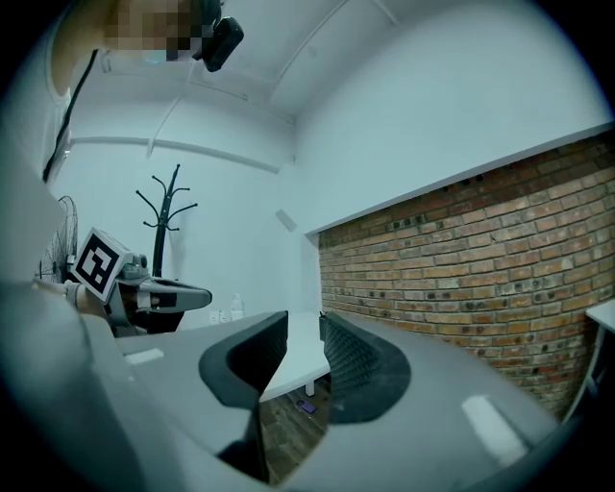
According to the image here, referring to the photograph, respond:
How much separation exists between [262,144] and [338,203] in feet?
3.294

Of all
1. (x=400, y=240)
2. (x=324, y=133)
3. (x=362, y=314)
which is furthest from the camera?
(x=324, y=133)

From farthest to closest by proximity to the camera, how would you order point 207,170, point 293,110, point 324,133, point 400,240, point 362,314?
point 293,110, point 324,133, point 207,170, point 362,314, point 400,240

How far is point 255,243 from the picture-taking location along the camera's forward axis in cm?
113.3

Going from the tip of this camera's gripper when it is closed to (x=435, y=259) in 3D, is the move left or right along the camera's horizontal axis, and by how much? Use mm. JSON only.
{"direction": "right", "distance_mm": 633}

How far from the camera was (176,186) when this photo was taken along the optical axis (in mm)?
830

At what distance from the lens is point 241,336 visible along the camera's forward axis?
0.049 meters

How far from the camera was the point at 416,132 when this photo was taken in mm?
503

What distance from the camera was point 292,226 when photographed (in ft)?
4.163

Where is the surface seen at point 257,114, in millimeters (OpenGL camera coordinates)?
(-556, 1408, -1243)

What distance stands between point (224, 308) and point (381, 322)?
1054 millimetres

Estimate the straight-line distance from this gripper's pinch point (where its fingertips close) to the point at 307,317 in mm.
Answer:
914

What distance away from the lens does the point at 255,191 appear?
1201 mm

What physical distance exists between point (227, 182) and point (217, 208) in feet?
0.810

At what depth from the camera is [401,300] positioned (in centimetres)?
69.4

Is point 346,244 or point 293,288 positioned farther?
point 293,288

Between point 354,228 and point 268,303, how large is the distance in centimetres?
88.2

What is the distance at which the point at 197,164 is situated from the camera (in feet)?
3.067

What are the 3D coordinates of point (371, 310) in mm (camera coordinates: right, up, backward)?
(403, -431, -830)

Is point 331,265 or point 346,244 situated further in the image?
point 331,265

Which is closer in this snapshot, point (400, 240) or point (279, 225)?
point (400, 240)

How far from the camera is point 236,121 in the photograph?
110.7cm

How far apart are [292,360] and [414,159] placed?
0.995m

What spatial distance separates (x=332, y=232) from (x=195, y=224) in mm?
1050

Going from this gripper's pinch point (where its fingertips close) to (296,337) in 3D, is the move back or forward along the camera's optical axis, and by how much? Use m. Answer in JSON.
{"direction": "forward", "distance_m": 0.517}

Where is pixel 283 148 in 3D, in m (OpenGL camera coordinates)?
(-0.252, 1.002, -1.375)

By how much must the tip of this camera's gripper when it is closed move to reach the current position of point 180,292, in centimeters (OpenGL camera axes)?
(-16.1, -1.2, -4.3)
